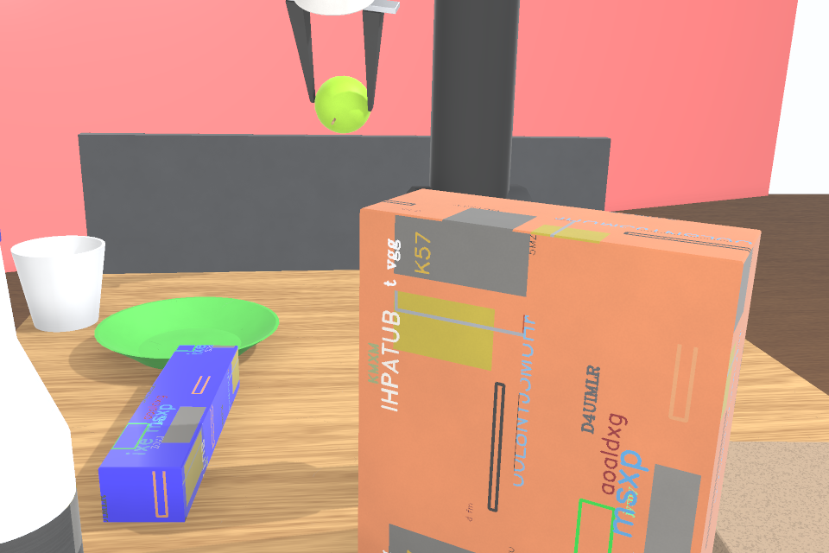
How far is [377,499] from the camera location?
0.42m

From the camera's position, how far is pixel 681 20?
476.8cm

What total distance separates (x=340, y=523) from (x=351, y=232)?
0.70m

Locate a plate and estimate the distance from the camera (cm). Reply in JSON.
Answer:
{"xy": [185, 327], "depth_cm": 78.9}

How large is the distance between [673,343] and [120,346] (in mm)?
541

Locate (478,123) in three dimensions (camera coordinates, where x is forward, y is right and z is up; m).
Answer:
(0.453, 0.036, 0.086)

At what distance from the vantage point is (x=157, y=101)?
3.49 m

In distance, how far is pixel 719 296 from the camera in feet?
1.02

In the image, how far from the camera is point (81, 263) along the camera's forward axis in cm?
76.6

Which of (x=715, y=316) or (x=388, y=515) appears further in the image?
(x=388, y=515)

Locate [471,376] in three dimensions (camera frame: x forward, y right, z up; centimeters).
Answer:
(37.3, 2.6, -4.6)

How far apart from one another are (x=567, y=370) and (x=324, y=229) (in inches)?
32.82

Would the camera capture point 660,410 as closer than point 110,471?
Yes

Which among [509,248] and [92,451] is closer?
[509,248]

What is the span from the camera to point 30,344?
750 mm

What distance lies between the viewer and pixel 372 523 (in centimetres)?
42.3

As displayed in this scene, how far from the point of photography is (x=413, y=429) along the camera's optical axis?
39.6 cm

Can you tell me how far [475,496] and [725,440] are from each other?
0.12 metres
